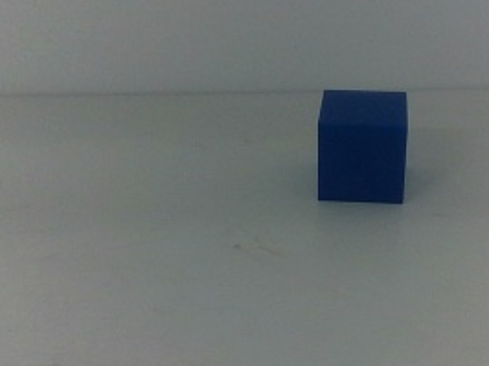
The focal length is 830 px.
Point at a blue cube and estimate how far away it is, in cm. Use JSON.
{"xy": [361, 114], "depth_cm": 47.5}
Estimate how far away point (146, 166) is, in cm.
54.1
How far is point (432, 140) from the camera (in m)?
0.567
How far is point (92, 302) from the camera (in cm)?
40.8
